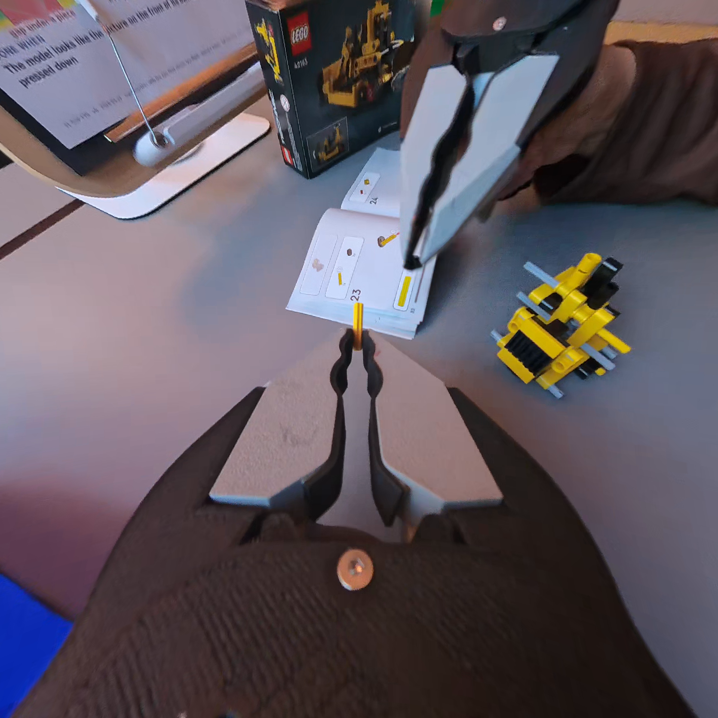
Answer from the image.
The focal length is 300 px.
Q: Pixel (700, 3): how much farther than pixel (209, 368)?
A: ~0.212m
Q: Please determine how far apart pixel (700, 3) and pixel (209, 368) are.
A: ~0.802m
Q: Looking at this photo, what's the depth of pixel (128, 430)?
A: ~0.192m
Q: For the log: distance between pixel (65, 279) and pixel (108, 430)?
A: ~0.170m
Q: Can you tell how far pixel (108, 430) is from the camera?
A: ~0.193m
